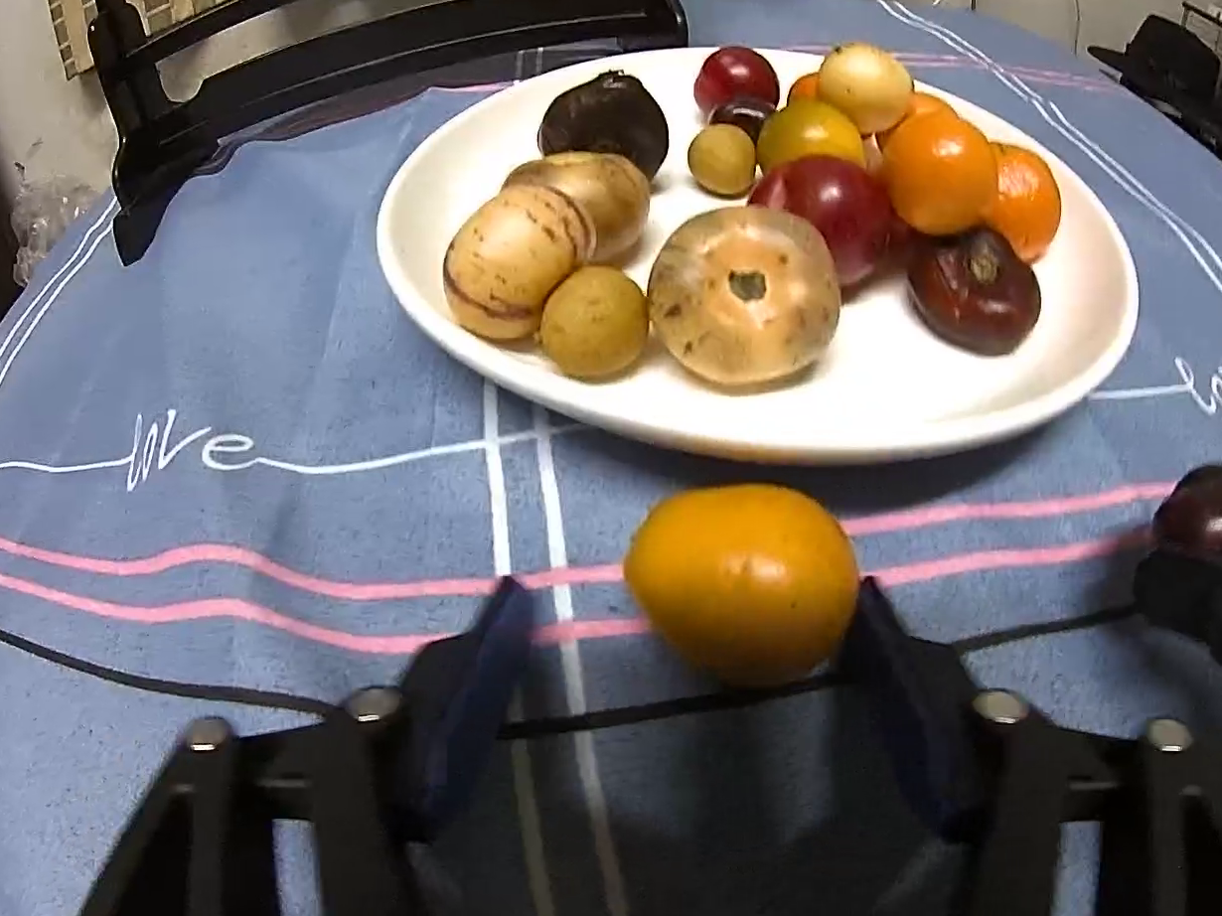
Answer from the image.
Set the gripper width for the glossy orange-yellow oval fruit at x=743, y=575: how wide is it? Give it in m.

approximately 0.040 metres

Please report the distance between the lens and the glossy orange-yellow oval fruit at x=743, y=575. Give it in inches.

approximately 3.8 inches

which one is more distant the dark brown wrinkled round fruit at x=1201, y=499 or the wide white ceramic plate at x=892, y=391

the wide white ceramic plate

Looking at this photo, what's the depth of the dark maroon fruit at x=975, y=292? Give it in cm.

approximately 15.4 centimetres

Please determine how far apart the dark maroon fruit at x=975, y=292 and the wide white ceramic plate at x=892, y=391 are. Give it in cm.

approximately 3.8 centimetres

